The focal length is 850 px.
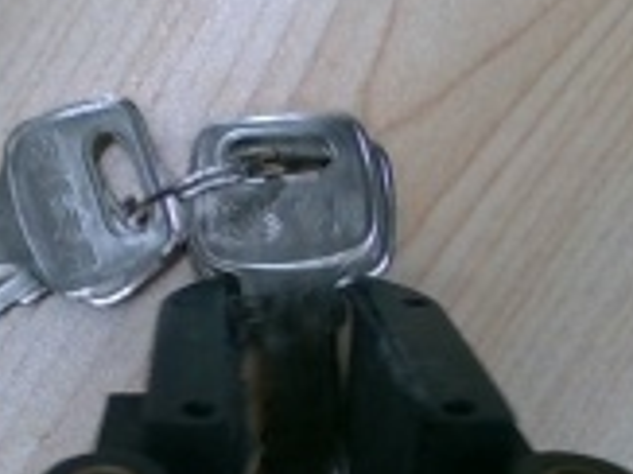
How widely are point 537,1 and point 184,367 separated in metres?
0.073

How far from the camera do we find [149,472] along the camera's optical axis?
2.69 inches

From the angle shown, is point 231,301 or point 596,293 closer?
point 231,301

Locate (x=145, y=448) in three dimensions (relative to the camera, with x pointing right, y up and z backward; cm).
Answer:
(-1.5, -1.8, -7.1)

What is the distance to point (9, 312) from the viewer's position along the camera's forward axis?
0.352ft

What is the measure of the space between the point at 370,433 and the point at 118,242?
0.142 feet

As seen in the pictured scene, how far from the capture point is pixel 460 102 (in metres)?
0.117

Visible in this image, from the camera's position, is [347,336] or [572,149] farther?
[572,149]

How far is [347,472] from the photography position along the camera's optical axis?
9.3 centimetres

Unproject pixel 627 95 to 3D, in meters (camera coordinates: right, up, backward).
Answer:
(0.041, 0.018, -0.120)

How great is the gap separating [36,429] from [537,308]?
2.69 inches

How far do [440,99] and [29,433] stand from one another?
0.070m

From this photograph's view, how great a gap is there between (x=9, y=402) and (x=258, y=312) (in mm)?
38

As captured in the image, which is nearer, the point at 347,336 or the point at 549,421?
the point at 347,336

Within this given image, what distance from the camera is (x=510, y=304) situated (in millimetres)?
116

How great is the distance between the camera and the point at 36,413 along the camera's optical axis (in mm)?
106

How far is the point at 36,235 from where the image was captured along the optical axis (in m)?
0.107

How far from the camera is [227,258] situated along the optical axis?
0.102 m

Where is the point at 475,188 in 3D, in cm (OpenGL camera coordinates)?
(2.1, 0.6, -11.6)

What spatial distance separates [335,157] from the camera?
0.113 meters

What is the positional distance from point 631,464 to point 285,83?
2.68 inches
